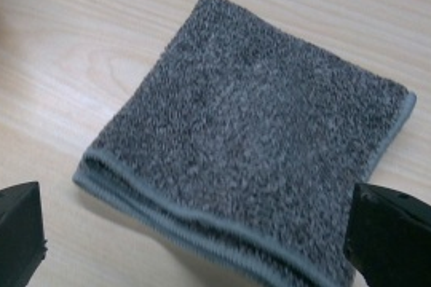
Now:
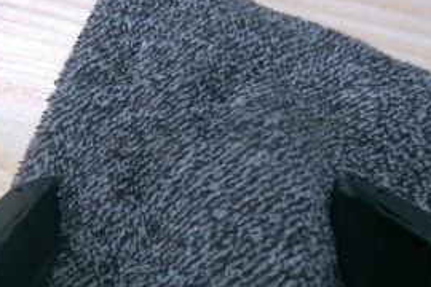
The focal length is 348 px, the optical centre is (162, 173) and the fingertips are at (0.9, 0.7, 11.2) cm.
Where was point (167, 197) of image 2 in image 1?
[218, 105]
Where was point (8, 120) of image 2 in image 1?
[130, 70]
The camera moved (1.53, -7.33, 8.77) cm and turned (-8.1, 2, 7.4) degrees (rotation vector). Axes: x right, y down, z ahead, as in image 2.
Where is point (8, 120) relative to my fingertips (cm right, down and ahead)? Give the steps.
Same point in image 1: (130, 70)
Lens distortion: small
Without the rotation = (130, 70) rotated by (8.1, -2, -7.4) degrees = (99, 19)
Shift in y = 19 − 120 = -101 px
Pixels from centre = 19 − 173 = -154 px
Depth = (focal length × move down − pixels from centre × move ahead) ÷ shift = (348 × (-7.33) − (-154) × 8.77) ÷ (-101) = (-2550.84 − (-1350.58)) ÷ (-101) = -1200.26 ÷ (-101) = 11.9 cm
Right of the camera = (x − centre x) × depth ÷ focal length = (8 − 162) × 11.9 ÷ 348 = -5.3 cm
Down from the camera = (y − centre y) × depth ÷ focal length = (120 − 173) × 11.9 ÷ 348 = -1.8 cm
Offset = (right, down, depth) − fingertips = (-5.3, -1.8, 11.9) − (0.9, 0.7, 11.2) = (-6.2, -2.5, 0.7) cm
Between the fingers? no
